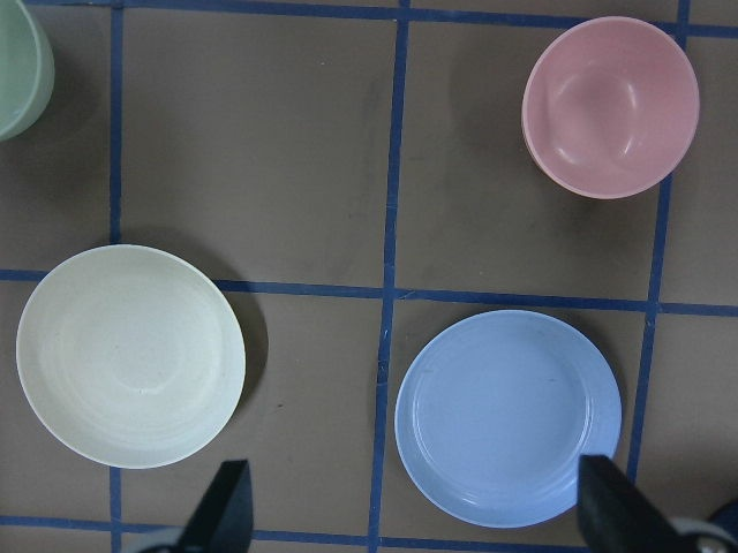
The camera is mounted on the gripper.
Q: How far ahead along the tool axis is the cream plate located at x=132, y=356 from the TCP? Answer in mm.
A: About 317 millimeters.
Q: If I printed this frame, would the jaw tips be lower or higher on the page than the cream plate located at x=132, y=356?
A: The jaw tips are lower in the frame.
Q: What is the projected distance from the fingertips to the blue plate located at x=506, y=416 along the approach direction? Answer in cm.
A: Approx. 32.2 centimeters.
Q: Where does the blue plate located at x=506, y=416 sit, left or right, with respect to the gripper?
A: Right!
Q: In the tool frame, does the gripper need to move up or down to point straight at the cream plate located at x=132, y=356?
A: Shift down.
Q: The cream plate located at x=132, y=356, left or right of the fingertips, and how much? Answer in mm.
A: Best guess: 231 millimeters left.
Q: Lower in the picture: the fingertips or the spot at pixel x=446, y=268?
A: In the picture, the fingertips appear lower than the spot at pixel x=446, y=268.
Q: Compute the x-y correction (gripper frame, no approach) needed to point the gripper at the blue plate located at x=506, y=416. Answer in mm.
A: Move 109 millimeters right and 103 millimeters down.
